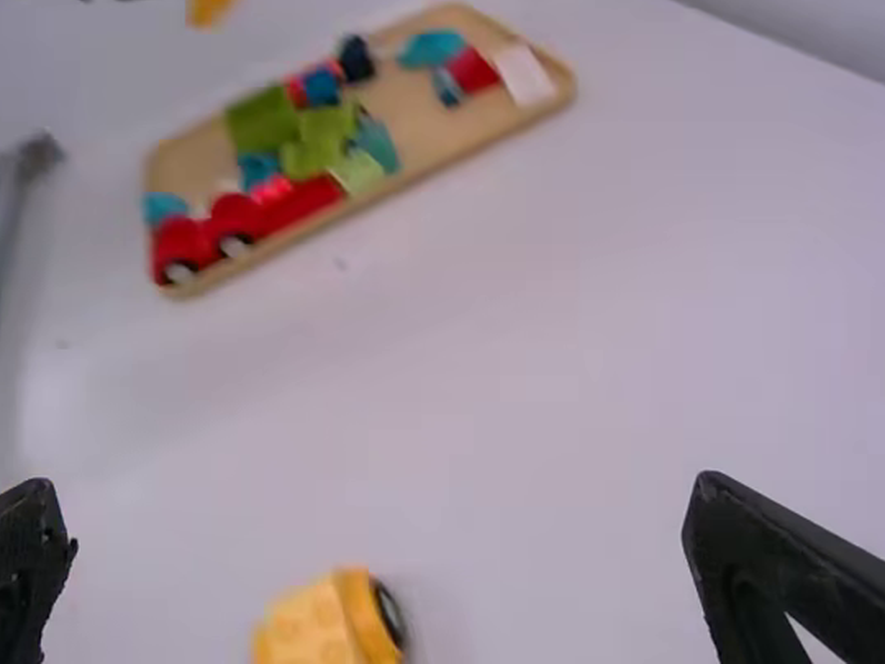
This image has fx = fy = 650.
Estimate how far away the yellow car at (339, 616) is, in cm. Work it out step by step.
True size ~ 5.4 cm
Edge pixels: (267, 616), (400, 616)
Size in the image = 400 - 267 = 133 px
Depth = focal length * true size / size in the image = 650 * 5.4 / 133 = 26.4 cm
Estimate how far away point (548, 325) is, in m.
0.364
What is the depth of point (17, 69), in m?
0.708
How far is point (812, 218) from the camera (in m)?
0.351
